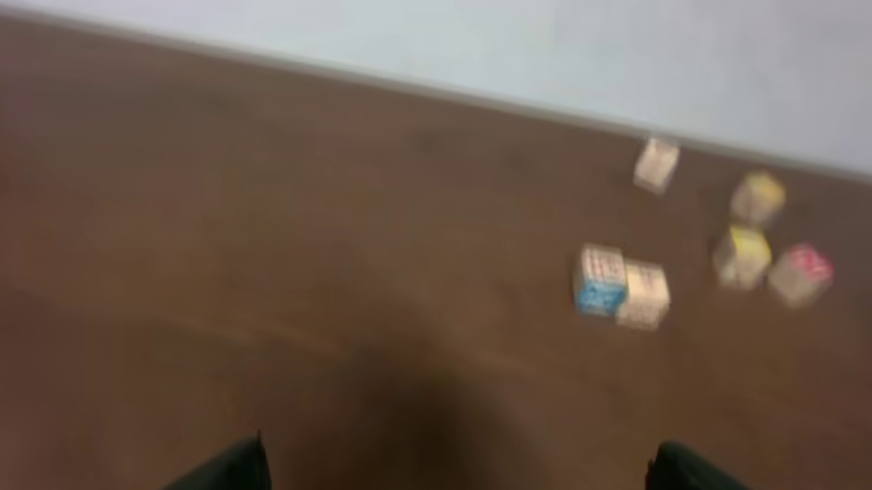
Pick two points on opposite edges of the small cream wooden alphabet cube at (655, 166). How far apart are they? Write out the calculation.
Actual span ≈ 4.7 cm
Edges: (647, 188), (665, 141)
Span in the image = √((665 - 647)² + (188 - 141)²) = 50 px
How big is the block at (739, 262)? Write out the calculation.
Actual span ≈ 5.0 cm
Edges: (727, 285), (757, 231)
Span in the image = √((757 - 727)² + (285 - 231)²) = 62 px
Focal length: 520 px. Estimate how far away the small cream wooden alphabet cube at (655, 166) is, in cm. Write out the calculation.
Distance = focal length · actual span / span in the image = 520 · 4.7 / 50 = 48.9 cm
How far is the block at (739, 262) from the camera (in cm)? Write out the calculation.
Distance = focal length · actual span / span in the image = 520 · 5.0 / 62 = 41.9 cm
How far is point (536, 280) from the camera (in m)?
0.394
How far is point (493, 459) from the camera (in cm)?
29.5
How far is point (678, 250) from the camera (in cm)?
44.8
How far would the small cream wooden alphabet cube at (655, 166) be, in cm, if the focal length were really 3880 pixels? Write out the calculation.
Distance = focal length · actual span / span in the image = 3880 · 4.7 / 50 = 364.7 cm
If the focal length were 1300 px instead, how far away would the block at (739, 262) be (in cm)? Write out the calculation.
Distance = focal length · actual span / span in the image = 1300 · 5.0 / 62 = 104.8 cm
